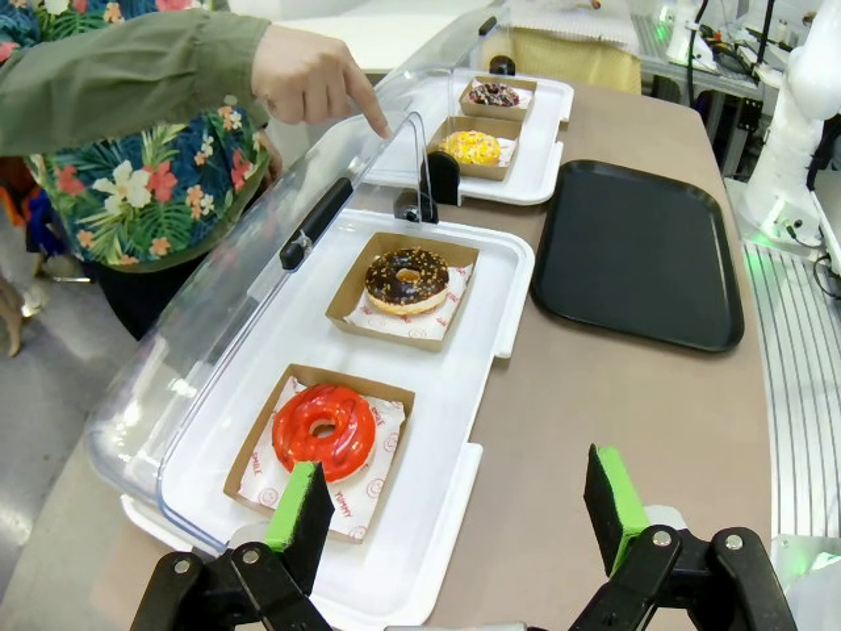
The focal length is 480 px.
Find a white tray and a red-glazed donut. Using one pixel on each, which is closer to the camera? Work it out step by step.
White tray: at (377, 584), depth: about 33.7 cm
Red-glazed donut: at (319, 406), depth: about 40.8 cm
Depths: 33.7 < 40.8
Closer: white tray
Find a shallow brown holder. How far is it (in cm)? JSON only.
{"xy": [456, 255], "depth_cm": 55.5}
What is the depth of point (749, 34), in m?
1.799
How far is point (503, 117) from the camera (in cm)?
79.5
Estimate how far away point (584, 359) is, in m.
0.472
